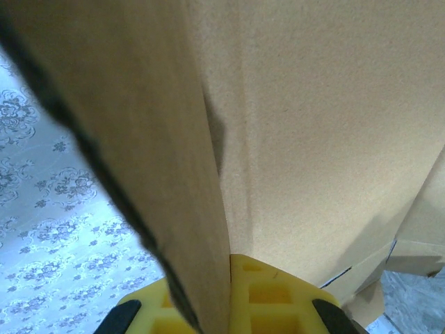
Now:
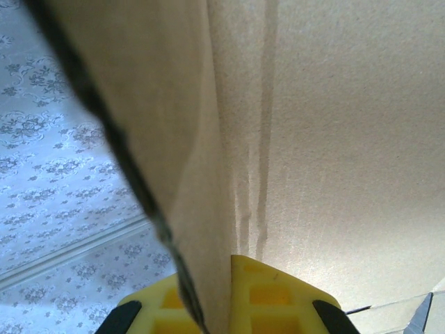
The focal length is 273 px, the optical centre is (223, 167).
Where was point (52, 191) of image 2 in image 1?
[42, 299]
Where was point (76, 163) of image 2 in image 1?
[55, 265]
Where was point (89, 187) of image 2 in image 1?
[85, 287]
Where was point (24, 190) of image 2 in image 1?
[7, 303]
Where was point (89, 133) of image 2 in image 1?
[55, 231]
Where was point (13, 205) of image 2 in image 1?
[2, 322]
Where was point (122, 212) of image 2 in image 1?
hidden
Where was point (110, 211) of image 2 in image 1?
hidden
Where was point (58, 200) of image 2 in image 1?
[54, 307]
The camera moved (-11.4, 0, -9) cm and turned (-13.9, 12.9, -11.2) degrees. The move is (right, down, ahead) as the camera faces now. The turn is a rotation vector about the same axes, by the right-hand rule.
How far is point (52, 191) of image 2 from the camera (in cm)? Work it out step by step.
Same point in image 1: (42, 299)
Lens distortion: small
With the camera's turn undone = (42, 299) rotated by (13.9, -12.9, 11.2) degrees = (-64, 196)
Parallax in x = -64 - 52 = -116 px
Pixels from centre = -64 - 223 = -287 px
Depth = (focal length × move right - pixels from centre × move ahead) / parallax = (273 × (-11.4) - (-287) × (-9)) / (-116) = (-3112.2 - 2583) / (-116) = -5695.2 / (-116) = 49.1 cm
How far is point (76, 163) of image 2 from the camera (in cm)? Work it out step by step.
Same point in image 1: (55, 265)
Lens distortion: small
With the camera's turn undone = (55, 265) rotated by (13.9, -12.9, 11.2) degrees = (-47, 162)
Parallax in x = -47 - 76 = -123 px
Pixels from centre = -47 - 223 = -270 px
Depth = (focal length × move right - pixels from centre × move ahead) / parallax = (273 × (-11.4) - (-270) × (-9)) / (-123) = (-3112.2 - 2430) / (-123) = -5542.2 / (-123) = 45.1 cm
